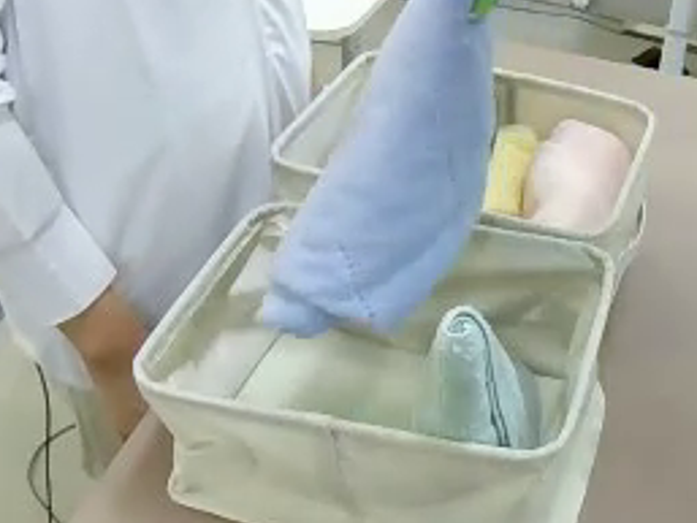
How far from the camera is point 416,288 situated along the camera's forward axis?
57.4 centimetres

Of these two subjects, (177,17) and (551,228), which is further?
(177,17)

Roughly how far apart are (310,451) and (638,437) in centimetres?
27.4

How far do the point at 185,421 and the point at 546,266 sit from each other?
27.7 centimetres

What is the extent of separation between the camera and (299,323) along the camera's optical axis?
1.847 feet

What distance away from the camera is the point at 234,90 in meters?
0.837

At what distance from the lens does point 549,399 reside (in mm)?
732

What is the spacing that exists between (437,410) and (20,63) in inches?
16.84

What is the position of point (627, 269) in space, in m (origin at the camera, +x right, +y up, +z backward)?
(0.253, -0.004, -0.871)

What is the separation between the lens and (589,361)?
58.7cm

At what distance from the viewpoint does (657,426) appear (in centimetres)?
71.6

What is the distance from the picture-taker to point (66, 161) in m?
0.774

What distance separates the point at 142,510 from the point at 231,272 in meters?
0.189

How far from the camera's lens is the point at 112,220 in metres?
0.808

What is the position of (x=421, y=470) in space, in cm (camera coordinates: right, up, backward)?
(4.2, -12.0, -55.5)

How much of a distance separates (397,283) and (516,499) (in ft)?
0.470

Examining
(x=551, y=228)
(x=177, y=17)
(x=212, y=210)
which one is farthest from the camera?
(x=212, y=210)

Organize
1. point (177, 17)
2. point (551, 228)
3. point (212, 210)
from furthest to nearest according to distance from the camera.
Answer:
point (212, 210), point (177, 17), point (551, 228)

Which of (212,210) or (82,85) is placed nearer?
(82,85)

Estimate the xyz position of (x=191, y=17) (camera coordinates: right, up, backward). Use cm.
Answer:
(-12.8, 20.0, -77.8)

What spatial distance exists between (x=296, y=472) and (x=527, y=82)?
1.469ft

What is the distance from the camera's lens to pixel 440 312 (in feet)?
2.453
